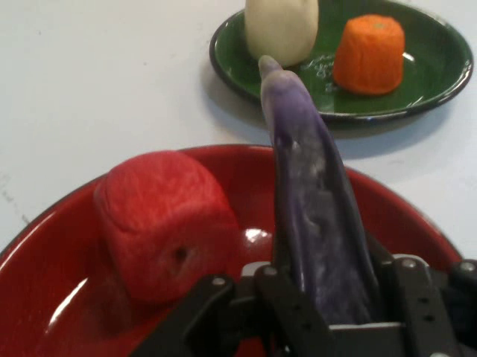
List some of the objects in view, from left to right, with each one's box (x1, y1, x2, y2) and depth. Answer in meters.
red plate: [0, 145, 461, 357]; 0.245 m
red toy vegetable: [95, 151, 239, 303]; 0.213 m
green plate: [209, 0, 473, 123]; 0.400 m
white toy vegetable: [244, 0, 318, 67]; 0.386 m
orange toy vegetable: [333, 14, 405, 95]; 0.368 m

